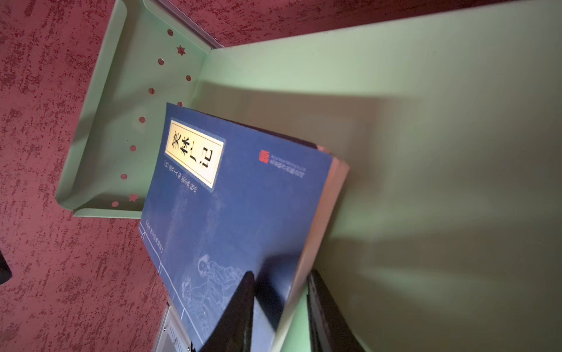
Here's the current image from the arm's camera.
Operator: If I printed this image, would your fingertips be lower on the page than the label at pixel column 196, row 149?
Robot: Yes.
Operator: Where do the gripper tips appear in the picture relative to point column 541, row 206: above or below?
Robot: The gripper tips appear below point column 541, row 206 in the picture.
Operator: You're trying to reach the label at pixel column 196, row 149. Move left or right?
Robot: Left, as far as I can tell.
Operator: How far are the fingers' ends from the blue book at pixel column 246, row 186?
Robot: Roughly 5 centimeters.
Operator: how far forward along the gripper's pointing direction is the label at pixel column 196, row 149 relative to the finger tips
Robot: 8 centimeters along the approach axis.
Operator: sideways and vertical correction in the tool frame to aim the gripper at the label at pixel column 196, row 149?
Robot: It's 6 centimeters to the left and 3 centimeters up in the gripper's frame.
